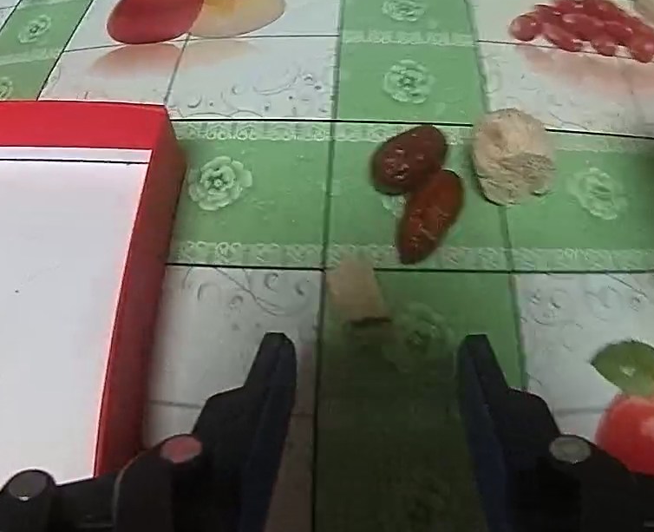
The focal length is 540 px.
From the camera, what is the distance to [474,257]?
162 mm

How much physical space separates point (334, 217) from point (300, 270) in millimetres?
21

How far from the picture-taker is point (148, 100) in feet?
0.657

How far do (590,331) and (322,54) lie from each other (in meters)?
0.147

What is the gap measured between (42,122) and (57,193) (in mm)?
26

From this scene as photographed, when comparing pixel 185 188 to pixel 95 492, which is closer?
pixel 95 492

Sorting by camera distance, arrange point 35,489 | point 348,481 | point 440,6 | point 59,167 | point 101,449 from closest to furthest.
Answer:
1. point 35,489
2. point 101,449
3. point 348,481
4. point 59,167
5. point 440,6

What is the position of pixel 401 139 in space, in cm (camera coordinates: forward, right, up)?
(16.8, 2.4, 4.1)

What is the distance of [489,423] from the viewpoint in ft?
0.293

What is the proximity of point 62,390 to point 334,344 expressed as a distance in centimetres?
8.4

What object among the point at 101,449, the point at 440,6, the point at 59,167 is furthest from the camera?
the point at 440,6

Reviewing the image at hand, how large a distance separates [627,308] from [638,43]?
139mm

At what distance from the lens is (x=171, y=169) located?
166 millimetres

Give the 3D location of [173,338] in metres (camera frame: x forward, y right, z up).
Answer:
(0.157, -0.047, -0.022)

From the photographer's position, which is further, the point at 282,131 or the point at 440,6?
the point at 440,6

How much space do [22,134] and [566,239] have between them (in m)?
0.197

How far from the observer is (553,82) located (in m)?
0.194

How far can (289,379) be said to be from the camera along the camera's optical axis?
0.114 m

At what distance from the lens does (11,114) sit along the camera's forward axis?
0.164 meters

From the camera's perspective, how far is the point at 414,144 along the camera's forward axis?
16.6cm

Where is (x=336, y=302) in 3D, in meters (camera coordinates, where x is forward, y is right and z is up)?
(0.159, 0.003, -0.011)

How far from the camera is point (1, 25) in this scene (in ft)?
0.789

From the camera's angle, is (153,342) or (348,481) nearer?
(348,481)
